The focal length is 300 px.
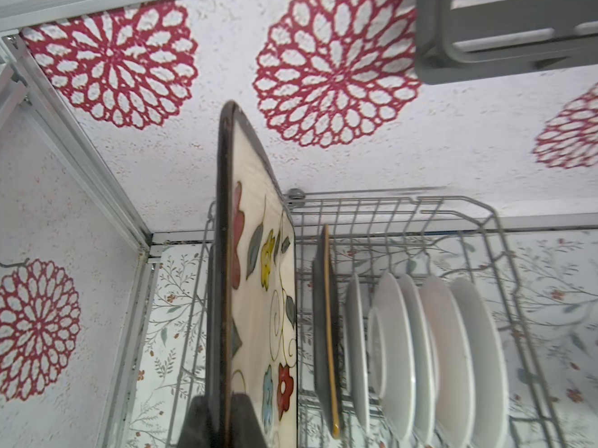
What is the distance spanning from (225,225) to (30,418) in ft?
1.498

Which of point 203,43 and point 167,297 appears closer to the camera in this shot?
point 203,43

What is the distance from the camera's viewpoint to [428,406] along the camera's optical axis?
0.327m

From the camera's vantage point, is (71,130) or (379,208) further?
(379,208)

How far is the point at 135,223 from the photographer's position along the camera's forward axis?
1.816 ft

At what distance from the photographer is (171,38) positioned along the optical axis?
1.078ft

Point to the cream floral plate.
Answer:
(261,309)

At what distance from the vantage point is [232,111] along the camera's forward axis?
0.318 feet

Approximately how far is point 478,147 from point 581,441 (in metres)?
0.368

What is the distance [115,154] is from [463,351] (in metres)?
0.514

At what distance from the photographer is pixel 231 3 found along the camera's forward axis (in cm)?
31.5

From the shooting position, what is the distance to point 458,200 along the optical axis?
621mm

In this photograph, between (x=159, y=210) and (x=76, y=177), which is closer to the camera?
(x=76, y=177)

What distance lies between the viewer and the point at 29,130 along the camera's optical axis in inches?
13.14

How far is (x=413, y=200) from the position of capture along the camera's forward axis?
57.1 cm

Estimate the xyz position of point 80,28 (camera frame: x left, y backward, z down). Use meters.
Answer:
(0.243, -0.301, -0.208)

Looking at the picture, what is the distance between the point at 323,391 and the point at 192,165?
367 mm

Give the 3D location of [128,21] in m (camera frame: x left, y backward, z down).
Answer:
(0.186, -0.306, -0.209)
